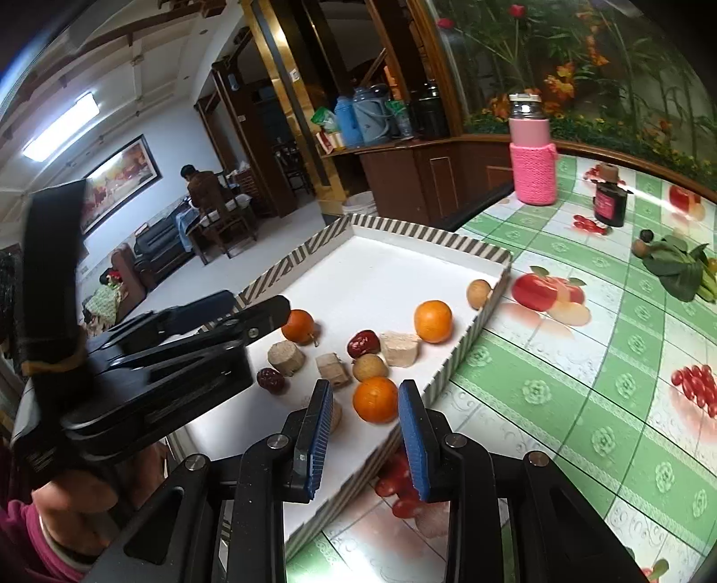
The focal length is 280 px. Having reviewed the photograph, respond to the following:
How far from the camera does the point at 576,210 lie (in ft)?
1.057

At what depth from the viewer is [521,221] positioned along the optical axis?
336 mm

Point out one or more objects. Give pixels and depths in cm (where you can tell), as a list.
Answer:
- pink bottle [533,153]: 29.9 cm
- orange [375,399]: 17.7 cm
- small dark jar [608,204]
- green fruit-print tablecloth [583,381]: 15.5 cm

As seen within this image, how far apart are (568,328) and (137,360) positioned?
0.977 feet

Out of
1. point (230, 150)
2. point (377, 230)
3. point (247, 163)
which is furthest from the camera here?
point (230, 150)

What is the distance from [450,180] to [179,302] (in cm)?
280.5

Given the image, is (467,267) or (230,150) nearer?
(467,267)

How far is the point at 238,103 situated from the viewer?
2429 mm

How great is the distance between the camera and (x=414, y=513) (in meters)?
0.136

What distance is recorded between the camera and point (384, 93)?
123.1cm

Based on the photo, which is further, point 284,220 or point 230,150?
point 230,150

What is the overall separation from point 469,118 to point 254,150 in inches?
114.10

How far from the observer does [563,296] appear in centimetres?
21.8

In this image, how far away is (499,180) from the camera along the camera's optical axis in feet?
3.614

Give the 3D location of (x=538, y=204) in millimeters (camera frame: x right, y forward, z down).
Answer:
(293, 357, -188)

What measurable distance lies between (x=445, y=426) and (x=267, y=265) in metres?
2.494

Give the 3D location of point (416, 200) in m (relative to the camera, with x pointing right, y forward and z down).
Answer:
(0.311, 1.407, -0.658)

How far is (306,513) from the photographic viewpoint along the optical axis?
0.149m
